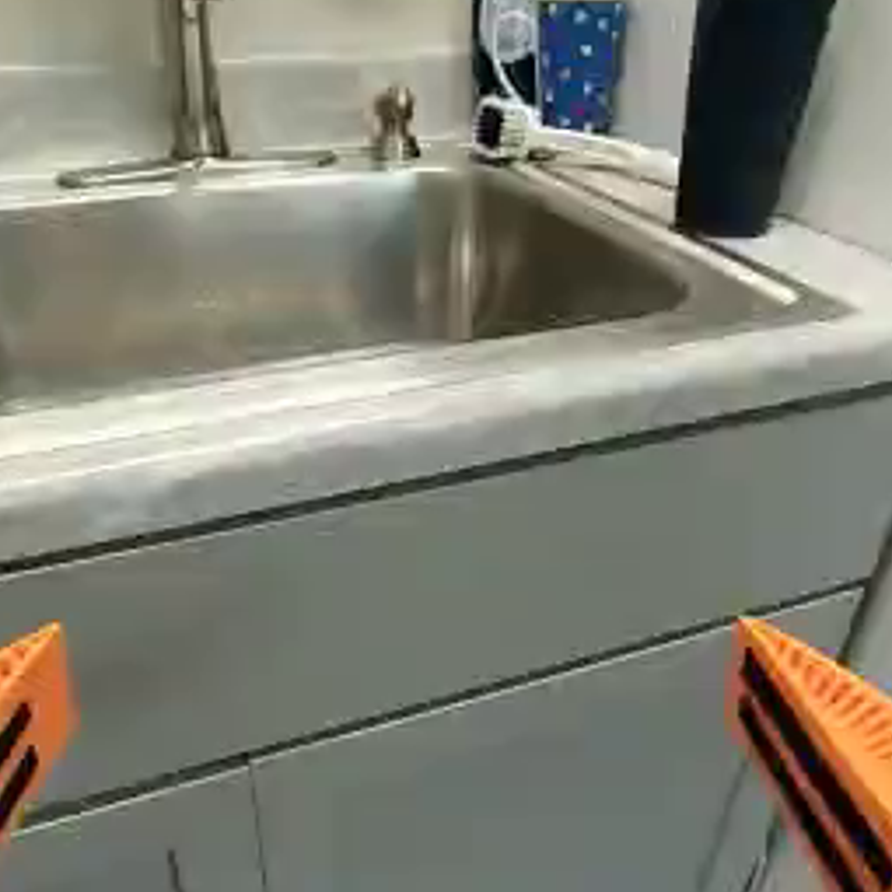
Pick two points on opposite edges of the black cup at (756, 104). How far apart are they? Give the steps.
Physical size: about 7.7 cm
Edge pixels: (686, 96), (801, 109)
Size in the image = sqrt((801 - 686)^2 + (109 - 96)^2) = 116 px
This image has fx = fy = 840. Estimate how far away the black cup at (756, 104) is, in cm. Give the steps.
Distance = focal length * physical size / size in the image = 840 * 7.7 / 116 = 55.8 cm
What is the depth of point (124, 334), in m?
0.79
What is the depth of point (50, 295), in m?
0.75
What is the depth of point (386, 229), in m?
0.83
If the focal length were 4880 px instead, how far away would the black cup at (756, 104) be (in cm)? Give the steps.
Distance = focal length * physical size / size in the image = 4880 * 7.7 / 116 = 323.9 cm
